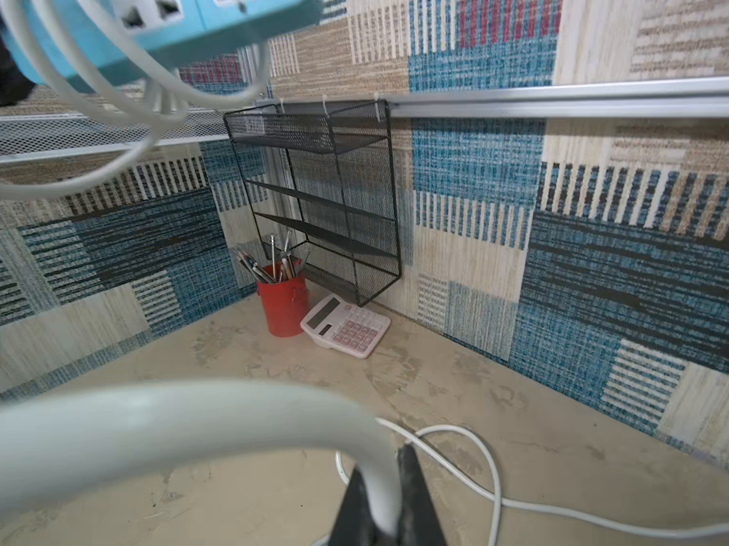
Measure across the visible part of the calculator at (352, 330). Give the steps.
Actual span: about 15.1 cm
Edges: (309, 312), (378, 342)
Span in the image = sqrt((378 - 309)^2 + (342 - 312)^2) = 75 px
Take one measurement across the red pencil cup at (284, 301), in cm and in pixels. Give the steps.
Actual span: about 10.8 cm
Edges: (280, 282), (293, 335)
Span in the image = sqrt((293 - 280)^2 + (335 - 282)^2) = 55 px
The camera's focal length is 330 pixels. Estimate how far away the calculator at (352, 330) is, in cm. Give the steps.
Distance from the camera = focal length * actual span / span in the image = 330 * 15.1 / 75 = 66.4 cm
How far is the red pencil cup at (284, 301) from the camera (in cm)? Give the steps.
Distance from the camera = focal length * actual span / span in the image = 330 * 10.8 / 55 = 64.8 cm
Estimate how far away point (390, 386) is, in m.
0.535
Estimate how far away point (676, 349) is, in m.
0.400
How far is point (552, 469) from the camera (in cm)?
40.4
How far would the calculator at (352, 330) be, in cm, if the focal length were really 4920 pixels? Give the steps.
Distance from the camera = focal length * actual span / span in the image = 4920 * 15.1 / 75 = 990.6 cm
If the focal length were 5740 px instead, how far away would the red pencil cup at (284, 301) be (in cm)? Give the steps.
Distance from the camera = focal length * actual span / span in the image = 5740 * 10.8 / 55 = 1127.1 cm
